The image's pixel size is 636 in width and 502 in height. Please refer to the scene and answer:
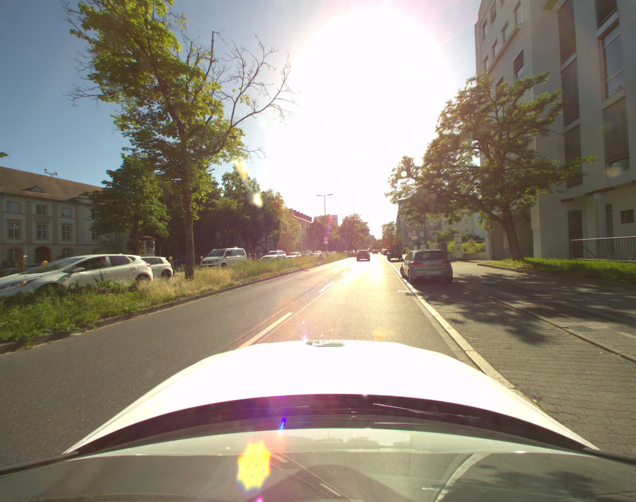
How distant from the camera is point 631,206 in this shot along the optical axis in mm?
11734

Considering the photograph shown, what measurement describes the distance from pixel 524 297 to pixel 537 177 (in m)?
7.35

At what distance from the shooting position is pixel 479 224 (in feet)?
51.4

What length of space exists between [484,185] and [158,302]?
1448 centimetres

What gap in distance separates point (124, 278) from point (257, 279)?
5198 millimetres

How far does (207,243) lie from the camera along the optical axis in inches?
1586

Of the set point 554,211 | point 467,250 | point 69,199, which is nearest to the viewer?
point 554,211

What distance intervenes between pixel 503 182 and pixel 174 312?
17195 mm

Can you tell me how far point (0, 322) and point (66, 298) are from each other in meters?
1.02

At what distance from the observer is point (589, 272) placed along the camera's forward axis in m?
8.22

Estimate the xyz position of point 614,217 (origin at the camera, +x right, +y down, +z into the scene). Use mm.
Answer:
(15424, -1654, 12562)

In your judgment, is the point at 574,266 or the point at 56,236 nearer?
the point at 574,266

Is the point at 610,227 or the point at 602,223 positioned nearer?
the point at 602,223

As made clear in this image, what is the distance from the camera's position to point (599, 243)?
39.9 feet

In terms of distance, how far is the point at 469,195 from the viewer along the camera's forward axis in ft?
48.2

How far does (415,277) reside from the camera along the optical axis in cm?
1008

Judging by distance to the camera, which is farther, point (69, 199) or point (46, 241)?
point (69, 199)

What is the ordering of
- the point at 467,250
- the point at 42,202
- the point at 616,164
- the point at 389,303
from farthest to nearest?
the point at 42,202
the point at 467,250
the point at 616,164
the point at 389,303

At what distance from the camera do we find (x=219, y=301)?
7576mm

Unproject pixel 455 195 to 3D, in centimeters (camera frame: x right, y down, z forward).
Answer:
(812, -325, 1452)

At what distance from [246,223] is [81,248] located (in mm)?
34926

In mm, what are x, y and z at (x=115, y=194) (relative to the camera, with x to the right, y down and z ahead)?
(-19294, -5068, 22187)

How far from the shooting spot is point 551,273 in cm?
952
